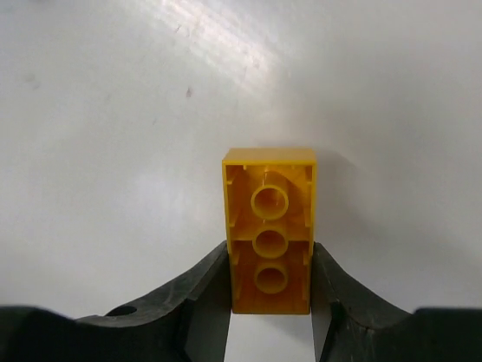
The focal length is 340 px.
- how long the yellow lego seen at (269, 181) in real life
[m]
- 0.066 metres
